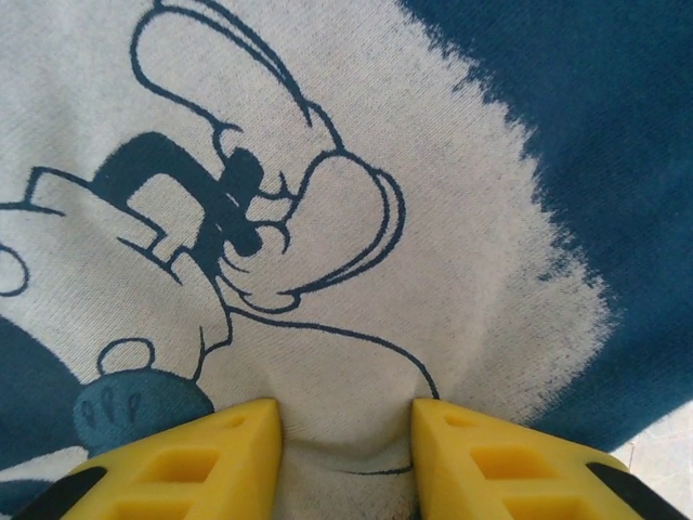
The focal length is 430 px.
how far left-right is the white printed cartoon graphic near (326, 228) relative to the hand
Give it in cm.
0.3 cm to the left
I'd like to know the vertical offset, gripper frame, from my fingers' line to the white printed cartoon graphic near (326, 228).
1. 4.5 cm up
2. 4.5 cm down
1. 4.5 cm up
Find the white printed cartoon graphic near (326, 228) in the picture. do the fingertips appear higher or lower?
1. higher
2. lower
2. lower
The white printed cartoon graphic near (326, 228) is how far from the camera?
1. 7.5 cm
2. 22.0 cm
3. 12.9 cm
1. 7.5 cm
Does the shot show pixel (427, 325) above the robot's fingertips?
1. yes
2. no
1. yes
